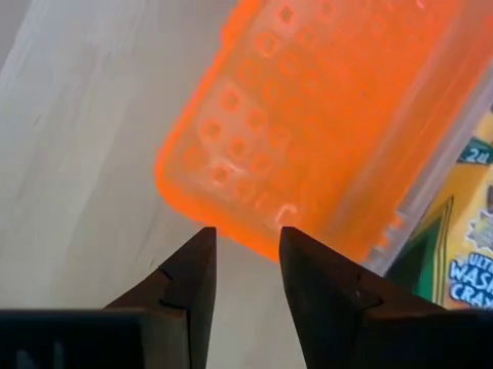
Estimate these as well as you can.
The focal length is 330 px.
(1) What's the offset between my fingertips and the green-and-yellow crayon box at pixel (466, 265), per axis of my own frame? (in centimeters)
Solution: 15.3 cm right, 6.6 cm down and 8.9 cm forward
